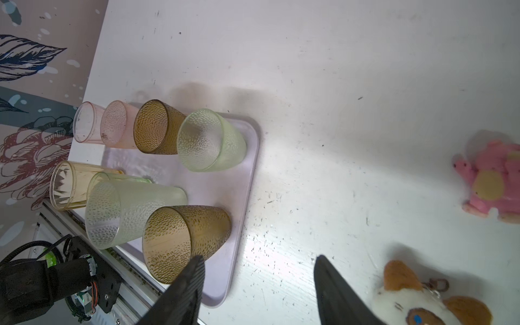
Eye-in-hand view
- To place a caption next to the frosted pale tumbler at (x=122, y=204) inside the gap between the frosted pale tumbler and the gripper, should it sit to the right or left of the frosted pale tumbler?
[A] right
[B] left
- A
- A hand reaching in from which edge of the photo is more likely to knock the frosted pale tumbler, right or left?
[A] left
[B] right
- A
